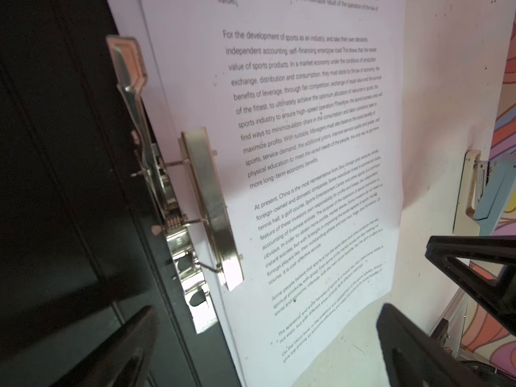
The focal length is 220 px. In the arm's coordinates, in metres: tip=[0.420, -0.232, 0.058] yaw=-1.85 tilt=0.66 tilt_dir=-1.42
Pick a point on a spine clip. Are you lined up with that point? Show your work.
Spine clip: pixel (210, 205)
Where the gripper would land if lowered straight down: (230, 288)
Offset right in the image ~ -0.009 m
Offset up in the image ~ 0.043 m
Image right, in the arm's axes = (cos(yaw), sin(yaw)) = (cos(-1.85), sin(-1.85)) = (-0.276, -0.961)
Image up, in the arm's axes = (-sin(yaw), cos(yaw)) = (0.961, -0.276)
Move = offset right * image right + offset up * image up = -0.009 * (-0.276, -0.961) + 0.043 * (0.961, -0.276) = (0.044, -0.003) m
New position = tip + move = (0.420, -0.232) + (0.044, -0.003) = (0.464, -0.235) m
Distance to move = sqrt(0.044**2 + (-0.003)**2) = 0.044 m
Lined up (within 0.02 m)? 0.044 >= 0.02, so no
